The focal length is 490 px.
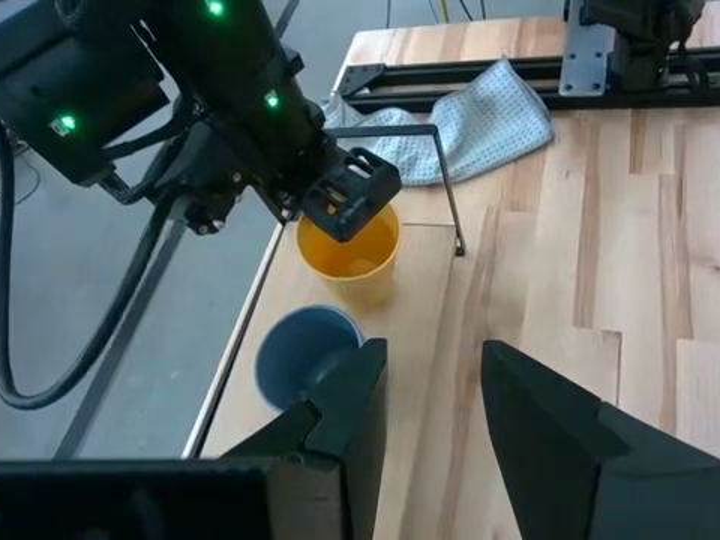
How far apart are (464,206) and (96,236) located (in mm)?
1911

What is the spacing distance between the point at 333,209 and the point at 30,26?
16.0cm

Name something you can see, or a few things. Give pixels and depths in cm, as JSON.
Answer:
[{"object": "cloth", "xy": [470, 123], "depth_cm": 58.0}]

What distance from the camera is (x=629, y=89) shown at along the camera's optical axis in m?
0.528

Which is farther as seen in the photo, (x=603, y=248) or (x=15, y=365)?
(x=15, y=365)

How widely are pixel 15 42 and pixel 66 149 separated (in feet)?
0.149

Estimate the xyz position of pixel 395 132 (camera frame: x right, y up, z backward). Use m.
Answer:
(0.029, 0.110, -0.390)

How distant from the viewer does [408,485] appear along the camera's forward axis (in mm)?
381

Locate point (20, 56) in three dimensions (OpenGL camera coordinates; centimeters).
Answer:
(-14.3, 9.0, -21.4)

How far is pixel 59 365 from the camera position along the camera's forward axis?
5.714 ft

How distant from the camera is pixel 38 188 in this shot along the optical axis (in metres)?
2.354

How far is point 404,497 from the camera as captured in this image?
37.5cm

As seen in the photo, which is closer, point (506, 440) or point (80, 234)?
point (506, 440)

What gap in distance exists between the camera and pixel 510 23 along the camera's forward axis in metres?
0.678

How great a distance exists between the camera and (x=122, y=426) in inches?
59.98

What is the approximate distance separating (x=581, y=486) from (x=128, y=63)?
0.249m

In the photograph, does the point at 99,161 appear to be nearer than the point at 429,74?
Yes

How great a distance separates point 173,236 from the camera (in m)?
1.904
